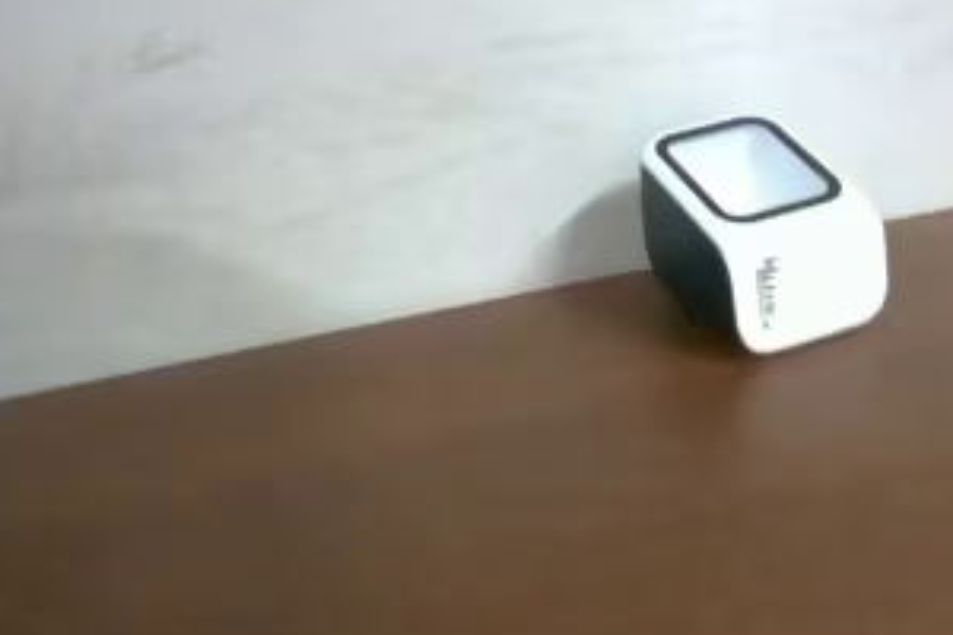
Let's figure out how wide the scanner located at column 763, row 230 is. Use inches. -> 4.8
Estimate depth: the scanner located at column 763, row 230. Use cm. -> 50.4
